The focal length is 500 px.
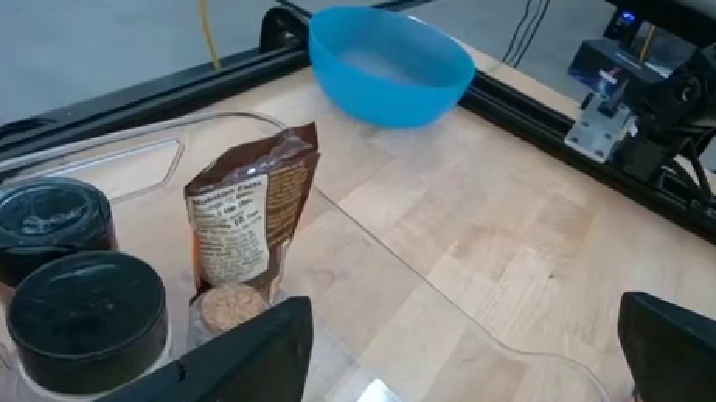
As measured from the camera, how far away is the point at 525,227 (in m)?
0.44

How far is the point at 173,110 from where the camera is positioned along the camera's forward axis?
1.453 ft

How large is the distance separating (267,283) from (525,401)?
176 millimetres

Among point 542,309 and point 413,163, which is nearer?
point 542,309

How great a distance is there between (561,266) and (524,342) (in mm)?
100

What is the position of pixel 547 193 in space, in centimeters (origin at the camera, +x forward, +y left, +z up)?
(48.6, -18.9, 0.8)

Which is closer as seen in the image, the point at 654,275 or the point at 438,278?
the point at 438,278

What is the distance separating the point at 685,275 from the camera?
0.43 metres

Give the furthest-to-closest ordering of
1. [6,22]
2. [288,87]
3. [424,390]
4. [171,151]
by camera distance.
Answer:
[6,22], [288,87], [171,151], [424,390]

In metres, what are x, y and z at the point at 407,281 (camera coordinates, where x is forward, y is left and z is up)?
(0.360, -0.036, -0.058)

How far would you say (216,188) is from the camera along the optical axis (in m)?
0.23

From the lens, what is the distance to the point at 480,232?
16.53 inches

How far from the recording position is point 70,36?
2.12 m

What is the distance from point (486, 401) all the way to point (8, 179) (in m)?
0.34

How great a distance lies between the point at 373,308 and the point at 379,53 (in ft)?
1.09

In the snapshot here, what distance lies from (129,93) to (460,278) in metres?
0.31

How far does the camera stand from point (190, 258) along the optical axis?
1.105ft

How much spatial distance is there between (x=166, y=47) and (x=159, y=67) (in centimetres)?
18.0

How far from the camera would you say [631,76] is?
50.9 cm

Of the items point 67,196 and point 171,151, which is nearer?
point 67,196

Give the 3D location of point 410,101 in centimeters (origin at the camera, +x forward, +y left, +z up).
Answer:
(46.6, -5.0, 9.1)

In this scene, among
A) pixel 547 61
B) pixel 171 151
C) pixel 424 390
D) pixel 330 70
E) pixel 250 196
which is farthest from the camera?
pixel 547 61

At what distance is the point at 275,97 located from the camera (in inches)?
20.00
